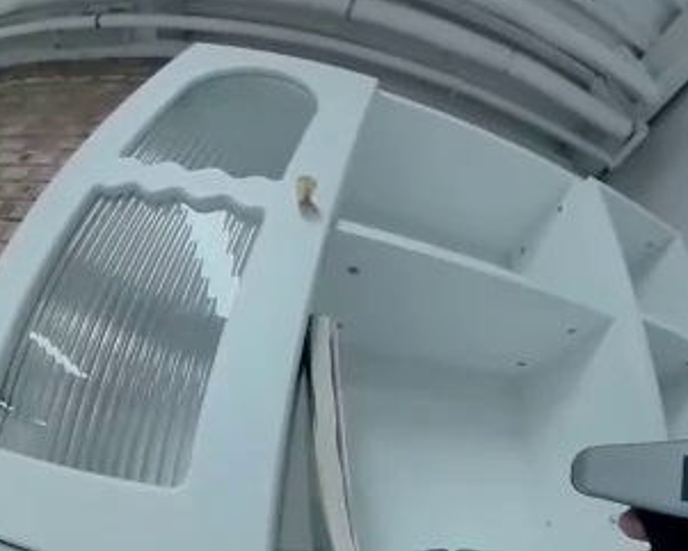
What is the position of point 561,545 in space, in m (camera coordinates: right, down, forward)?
(0.292, 0.372, 0.316)

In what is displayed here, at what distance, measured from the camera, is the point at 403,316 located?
1.519ft

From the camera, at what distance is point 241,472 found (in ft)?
0.664

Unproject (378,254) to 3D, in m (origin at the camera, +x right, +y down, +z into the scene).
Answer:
(0.036, -0.022, 0.380)

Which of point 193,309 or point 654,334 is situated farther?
point 654,334

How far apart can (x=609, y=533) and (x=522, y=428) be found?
24.7 cm

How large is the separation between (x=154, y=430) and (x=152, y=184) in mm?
229

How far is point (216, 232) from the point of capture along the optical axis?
32.6 centimetres

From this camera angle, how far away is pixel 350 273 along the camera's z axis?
16.11 inches

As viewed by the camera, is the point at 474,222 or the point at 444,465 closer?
the point at 444,465

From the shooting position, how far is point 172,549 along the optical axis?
170 millimetres

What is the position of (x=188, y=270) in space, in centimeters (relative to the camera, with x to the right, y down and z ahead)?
(-12.9, -0.8, 29.9)

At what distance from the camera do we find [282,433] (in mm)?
221

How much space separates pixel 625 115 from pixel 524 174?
0.831 meters

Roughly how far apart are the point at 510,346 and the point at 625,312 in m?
0.179

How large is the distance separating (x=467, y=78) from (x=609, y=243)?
85.7cm

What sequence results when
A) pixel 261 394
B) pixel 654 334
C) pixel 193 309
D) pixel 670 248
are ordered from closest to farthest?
1. pixel 261 394
2. pixel 193 309
3. pixel 654 334
4. pixel 670 248

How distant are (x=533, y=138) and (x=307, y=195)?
1.236m

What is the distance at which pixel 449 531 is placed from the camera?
38.4 cm

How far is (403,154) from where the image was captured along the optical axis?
0.626 m

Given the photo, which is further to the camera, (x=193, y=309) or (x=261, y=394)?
(x=193, y=309)

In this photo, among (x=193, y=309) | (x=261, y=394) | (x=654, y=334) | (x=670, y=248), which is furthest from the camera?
(x=670, y=248)

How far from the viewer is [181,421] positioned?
0.226 meters
